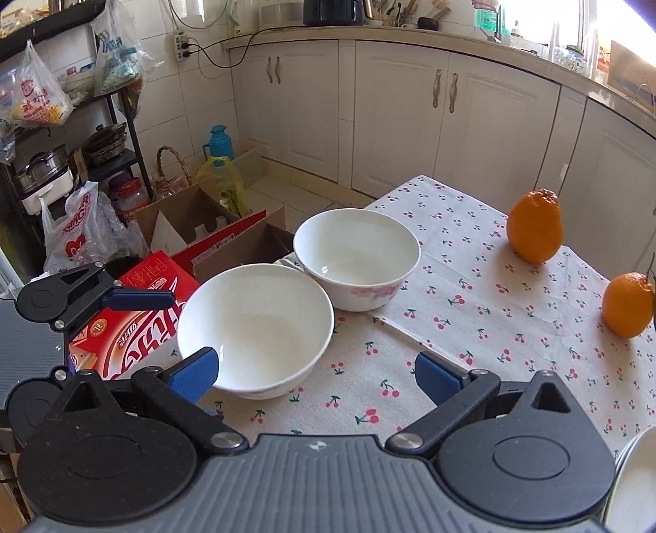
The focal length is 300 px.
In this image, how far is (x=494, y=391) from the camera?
0.08 m

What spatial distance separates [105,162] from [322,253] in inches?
50.84

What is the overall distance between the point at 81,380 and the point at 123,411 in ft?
0.10

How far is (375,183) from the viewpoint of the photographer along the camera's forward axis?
1.25 metres

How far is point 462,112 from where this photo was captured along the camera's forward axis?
812 millimetres

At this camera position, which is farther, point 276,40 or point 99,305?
point 276,40

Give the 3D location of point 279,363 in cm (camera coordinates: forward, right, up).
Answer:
(24.2, -3.1, -6.7)

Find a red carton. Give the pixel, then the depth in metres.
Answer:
[151, 333], 0.423 metres

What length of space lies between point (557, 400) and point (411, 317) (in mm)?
208

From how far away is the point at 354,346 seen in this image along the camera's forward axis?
0.26 metres

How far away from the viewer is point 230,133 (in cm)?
165.3

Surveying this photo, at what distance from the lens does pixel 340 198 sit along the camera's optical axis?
4.741ft

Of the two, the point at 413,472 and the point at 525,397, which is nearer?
the point at 413,472

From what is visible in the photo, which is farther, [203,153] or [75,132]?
[203,153]

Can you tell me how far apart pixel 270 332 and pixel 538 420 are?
226 mm

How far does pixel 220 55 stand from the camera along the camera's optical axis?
1271 millimetres

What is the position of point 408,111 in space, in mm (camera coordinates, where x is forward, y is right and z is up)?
(945, 328, 612)

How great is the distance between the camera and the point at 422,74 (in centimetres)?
81.6
